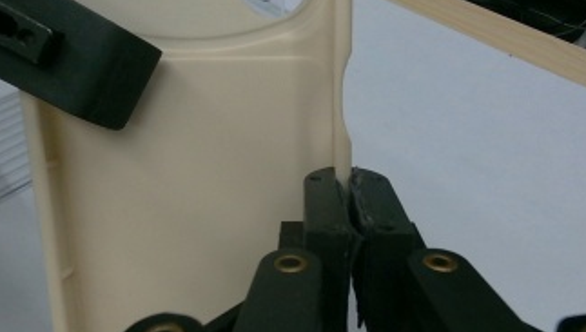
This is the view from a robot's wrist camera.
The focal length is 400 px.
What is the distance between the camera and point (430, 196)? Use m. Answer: The depth is 0.234 metres.
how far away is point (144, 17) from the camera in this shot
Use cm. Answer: Close to 9.4 centimetres.
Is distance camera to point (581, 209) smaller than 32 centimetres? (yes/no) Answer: Yes
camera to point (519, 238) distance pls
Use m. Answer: Somewhere near 0.214 metres.
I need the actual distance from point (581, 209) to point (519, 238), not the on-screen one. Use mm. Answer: ~48 millimetres
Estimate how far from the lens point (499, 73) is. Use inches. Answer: 12.2 inches.
